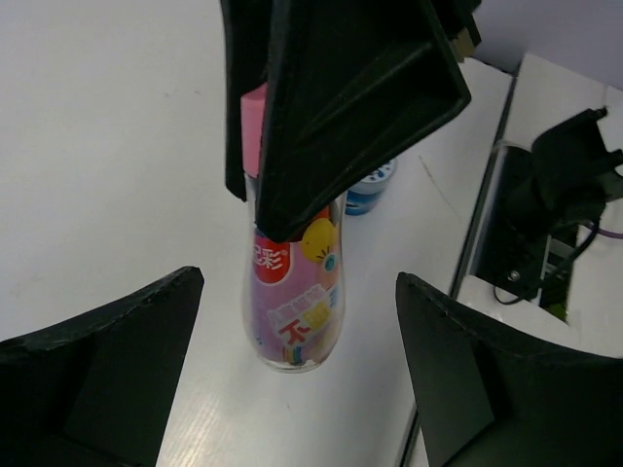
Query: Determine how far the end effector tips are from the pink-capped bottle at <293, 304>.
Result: 12 millimetres
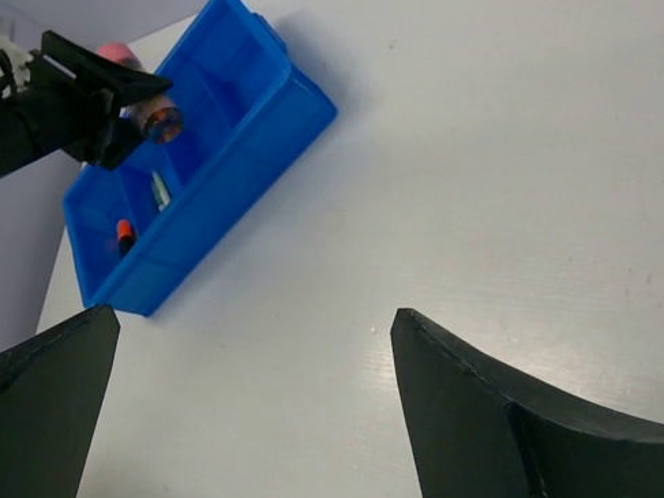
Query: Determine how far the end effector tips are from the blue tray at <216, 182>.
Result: 400 millimetres
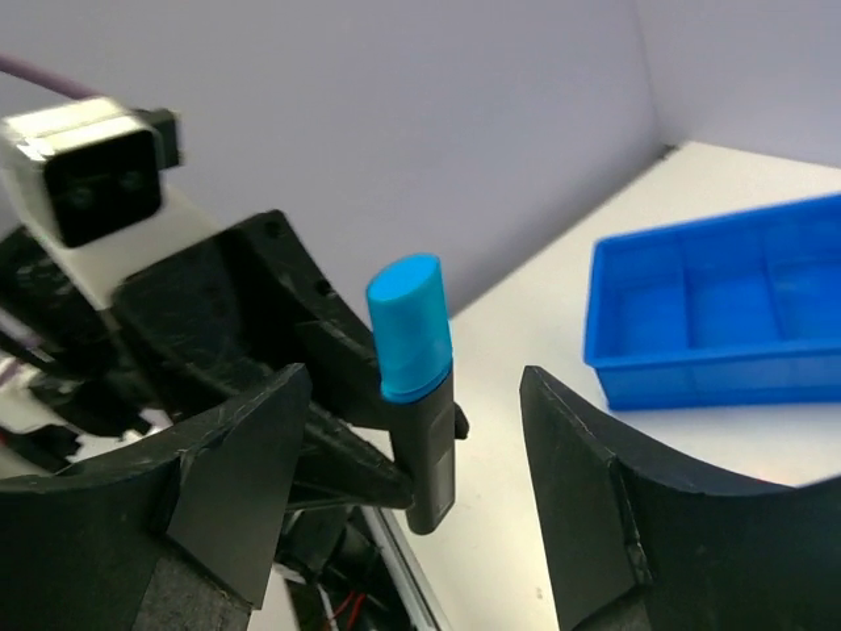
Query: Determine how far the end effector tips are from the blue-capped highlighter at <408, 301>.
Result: 28 millimetres
